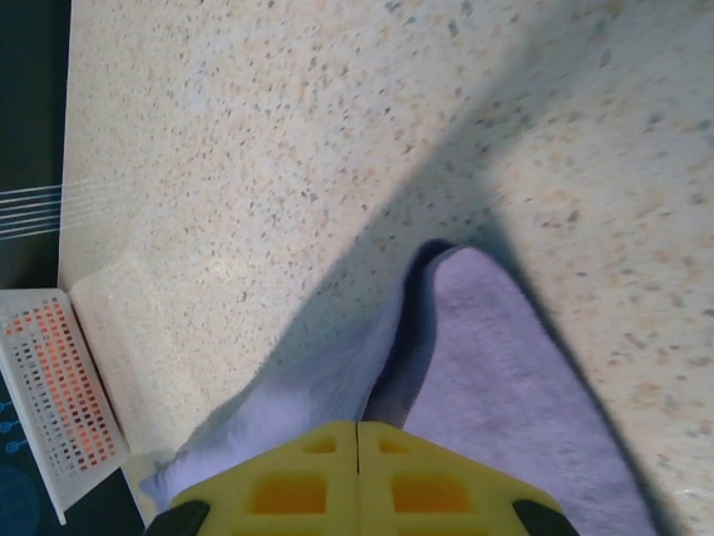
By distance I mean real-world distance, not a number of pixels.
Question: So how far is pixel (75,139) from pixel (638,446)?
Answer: Looks like 521 mm.

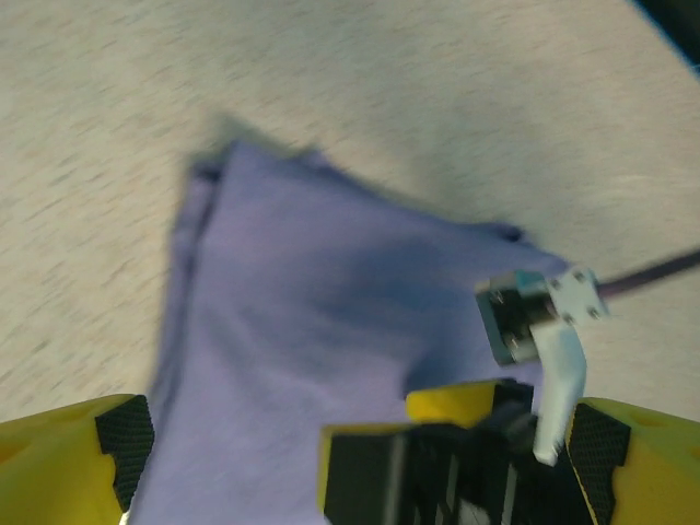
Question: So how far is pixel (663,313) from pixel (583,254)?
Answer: Looks like 177 mm.

